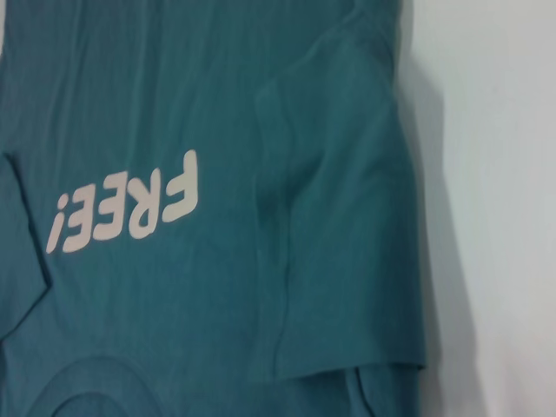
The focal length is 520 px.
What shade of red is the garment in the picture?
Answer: It's teal, not red.
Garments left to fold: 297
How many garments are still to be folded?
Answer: There are 297 garments left to fold.
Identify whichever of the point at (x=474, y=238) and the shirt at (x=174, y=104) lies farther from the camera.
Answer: The shirt at (x=174, y=104).
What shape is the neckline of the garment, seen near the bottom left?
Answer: It is curved, like an arch.
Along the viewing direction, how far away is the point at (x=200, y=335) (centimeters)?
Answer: About 32.0 cm.
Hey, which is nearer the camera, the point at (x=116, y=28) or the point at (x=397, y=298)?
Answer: The point at (x=397, y=298).
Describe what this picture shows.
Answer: A teal shirt with pale printed lettering lies with a sleeve folded over it on a white surface.
